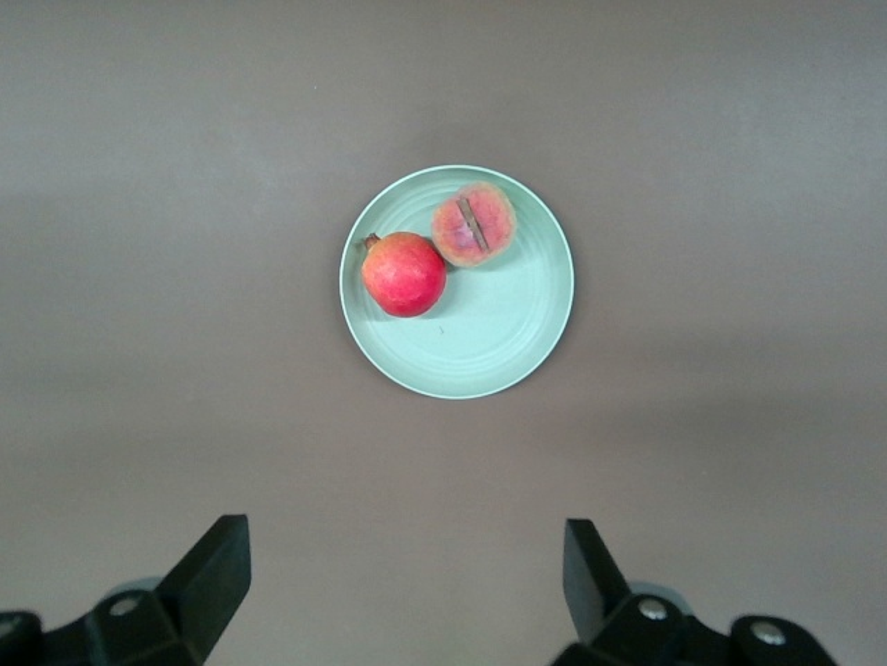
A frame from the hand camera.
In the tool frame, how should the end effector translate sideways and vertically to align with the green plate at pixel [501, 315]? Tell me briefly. You'd move 6.9 cm to the right and 3.5 cm up.
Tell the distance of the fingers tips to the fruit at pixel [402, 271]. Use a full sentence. The distance separating the fruit at pixel [402, 271] from the fingertips is 32.6 cm.
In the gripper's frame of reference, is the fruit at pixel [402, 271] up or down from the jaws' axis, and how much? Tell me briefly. Shift 7.9 cm up.
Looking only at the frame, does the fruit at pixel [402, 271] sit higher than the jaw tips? Yes.
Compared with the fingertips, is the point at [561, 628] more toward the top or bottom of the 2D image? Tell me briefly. The point at [561, 628] is closer to the bottom edge than the fingertips.
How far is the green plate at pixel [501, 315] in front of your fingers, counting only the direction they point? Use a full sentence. Ignoring sideways offset, the green plate at pixel [501, 315] is ahead of the fingertips along the approach axis by 38.5 cm.
